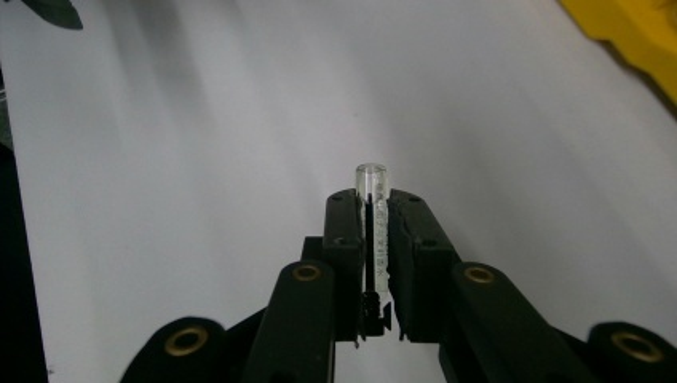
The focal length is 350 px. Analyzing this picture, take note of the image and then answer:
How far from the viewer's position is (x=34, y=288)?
0.578 ft

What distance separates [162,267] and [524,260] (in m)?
0.17

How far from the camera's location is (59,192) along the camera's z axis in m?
0.18

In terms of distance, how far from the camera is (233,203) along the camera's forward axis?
169 mm

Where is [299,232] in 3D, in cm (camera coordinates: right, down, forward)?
(-1.8, 1.9, 16.2)

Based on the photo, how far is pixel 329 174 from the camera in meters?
0.17

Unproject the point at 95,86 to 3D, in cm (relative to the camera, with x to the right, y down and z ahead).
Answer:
(-13.8, -6.0, 19.5)

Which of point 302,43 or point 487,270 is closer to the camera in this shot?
point 487,270

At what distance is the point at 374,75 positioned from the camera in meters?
0.18

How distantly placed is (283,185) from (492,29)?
0.14 m

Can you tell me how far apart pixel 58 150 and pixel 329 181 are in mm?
149

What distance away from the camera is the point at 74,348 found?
15.5cm

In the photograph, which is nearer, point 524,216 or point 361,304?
point 361,304

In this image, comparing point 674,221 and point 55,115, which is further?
point 55,115

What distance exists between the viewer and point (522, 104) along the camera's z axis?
0.17 m

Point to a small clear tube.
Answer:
(372, 229)

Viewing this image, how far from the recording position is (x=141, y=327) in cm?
15.5

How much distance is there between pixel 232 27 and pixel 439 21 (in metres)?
0.12
